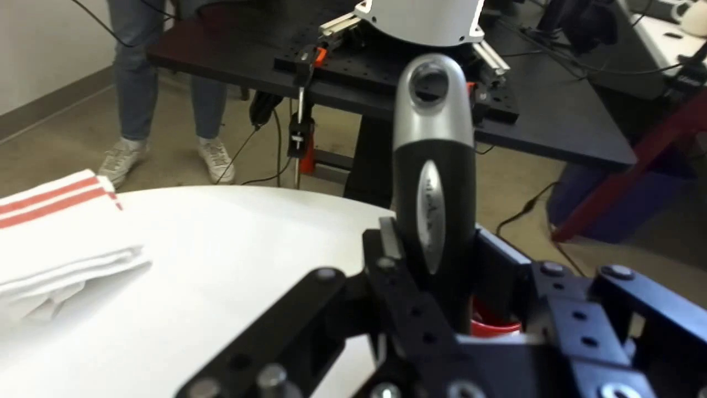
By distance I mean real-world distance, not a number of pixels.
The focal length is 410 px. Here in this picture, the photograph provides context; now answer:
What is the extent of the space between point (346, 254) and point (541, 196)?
5.741ft

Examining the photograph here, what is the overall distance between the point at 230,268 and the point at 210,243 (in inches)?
1.60

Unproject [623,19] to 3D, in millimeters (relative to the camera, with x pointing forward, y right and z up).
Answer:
(1568, 1047, 696)

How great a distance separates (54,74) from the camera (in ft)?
5.695

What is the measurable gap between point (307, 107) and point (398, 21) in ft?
0.544

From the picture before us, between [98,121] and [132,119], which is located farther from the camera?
[98,121]

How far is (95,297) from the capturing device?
0.372 metres

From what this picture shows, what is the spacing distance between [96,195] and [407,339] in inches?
15.86

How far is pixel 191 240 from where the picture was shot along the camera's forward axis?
0.436m

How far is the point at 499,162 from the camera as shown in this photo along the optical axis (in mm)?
2114

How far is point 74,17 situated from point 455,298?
212.9cm

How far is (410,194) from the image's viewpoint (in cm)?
14.8

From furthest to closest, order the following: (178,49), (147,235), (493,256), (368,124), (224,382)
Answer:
(368,124) > (178,49) > (147,235) > (493,256) > (224,382)

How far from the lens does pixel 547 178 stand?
2.063 metres

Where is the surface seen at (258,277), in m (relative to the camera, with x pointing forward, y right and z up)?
(0.411, -0.095, -0.079)

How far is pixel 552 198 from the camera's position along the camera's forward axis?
1840mm

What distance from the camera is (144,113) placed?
4.803ft

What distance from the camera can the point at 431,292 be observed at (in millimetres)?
143

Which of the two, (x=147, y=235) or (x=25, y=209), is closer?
(x=25, y=209)

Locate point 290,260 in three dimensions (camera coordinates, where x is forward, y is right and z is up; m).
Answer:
(0.431, -0.066, -0.065)

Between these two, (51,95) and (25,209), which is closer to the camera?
(25,209)

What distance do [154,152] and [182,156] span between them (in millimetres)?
120

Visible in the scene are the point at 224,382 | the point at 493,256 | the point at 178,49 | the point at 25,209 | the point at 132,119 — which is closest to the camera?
the point at 224,382
